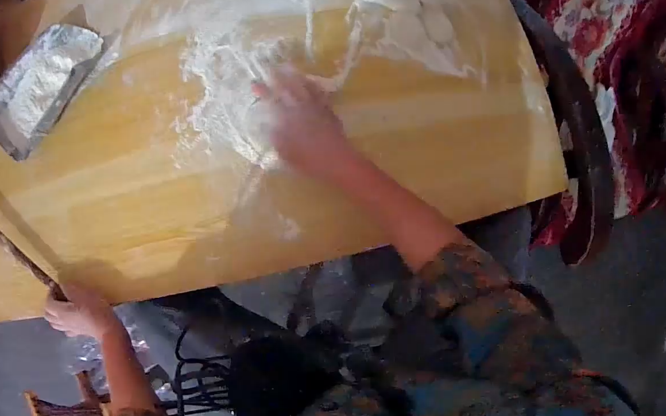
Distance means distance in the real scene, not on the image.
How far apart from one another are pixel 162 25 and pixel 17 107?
270 millimetres

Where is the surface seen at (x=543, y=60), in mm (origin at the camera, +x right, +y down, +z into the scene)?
(445, -291, 582)

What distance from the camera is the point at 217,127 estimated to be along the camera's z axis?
1.511 ft

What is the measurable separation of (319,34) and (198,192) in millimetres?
297

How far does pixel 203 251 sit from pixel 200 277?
3.6 centimetres

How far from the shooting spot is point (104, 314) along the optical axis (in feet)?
1.28

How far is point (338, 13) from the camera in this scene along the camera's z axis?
500 millimetres

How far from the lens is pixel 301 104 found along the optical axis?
43.0cm

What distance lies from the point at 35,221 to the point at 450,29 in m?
0.76

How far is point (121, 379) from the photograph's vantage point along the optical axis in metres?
0.35

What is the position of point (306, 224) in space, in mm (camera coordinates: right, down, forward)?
(-35, 22, 472)

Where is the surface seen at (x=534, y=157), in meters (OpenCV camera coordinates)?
(0.372, -0.091, 0.565)

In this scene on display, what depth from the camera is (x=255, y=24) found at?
47.2cm

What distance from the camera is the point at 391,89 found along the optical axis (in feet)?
1.70

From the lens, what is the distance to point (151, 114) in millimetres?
438

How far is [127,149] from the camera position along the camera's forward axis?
0.43 metres
